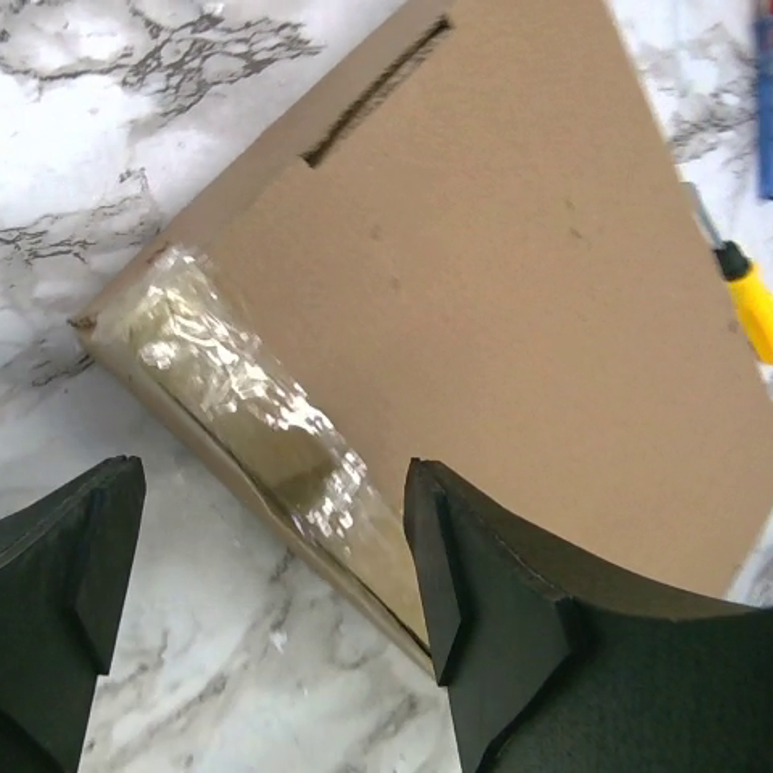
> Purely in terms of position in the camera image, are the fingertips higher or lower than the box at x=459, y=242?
lower
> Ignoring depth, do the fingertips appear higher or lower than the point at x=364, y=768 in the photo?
higher
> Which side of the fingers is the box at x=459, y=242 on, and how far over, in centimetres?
right: 5.0
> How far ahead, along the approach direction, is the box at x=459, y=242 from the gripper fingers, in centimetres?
6.2
